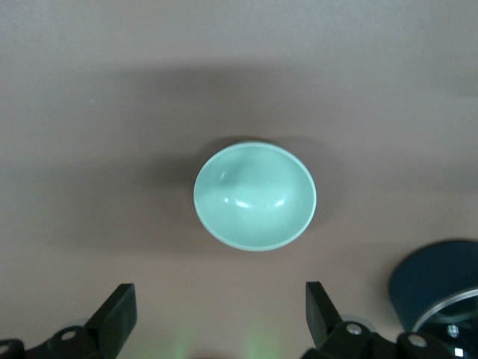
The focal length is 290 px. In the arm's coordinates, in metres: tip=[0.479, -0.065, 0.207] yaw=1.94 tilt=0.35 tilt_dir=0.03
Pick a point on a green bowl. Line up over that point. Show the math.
Green bowl: pixel (255, 196)
Going straight down, the gripper lands at: (249, 157)
Gap right in the picture: about 0.007 m
Gap up in the picture: about -0.054 m
Picture right, in the arm's axes = (cos(yaw), sin(yaw)) = (cos(1.94), sin(1.94)) = (-0.361, 0.933)
Picture up, in the arm's axes = (-sin(yaw), cos(yaw)) = (-0.933, -0.361)
Move = gap right * picture right + gap up * picture up = 0.007 * (-0.361, 0.933) + (-0.054) * (-0.933, -0.361) = (0.048, 0.026) m
Goal = tip + move = (0.479, -0.065) + (0.048, 0.026) = (0.527, -0.039) m
Length of the move = sqrt(0.048^2 + 0.026^2) = 0.055 m
Lined up to begin with (within 0.02 m)? 0.055 >= 0.02, so no
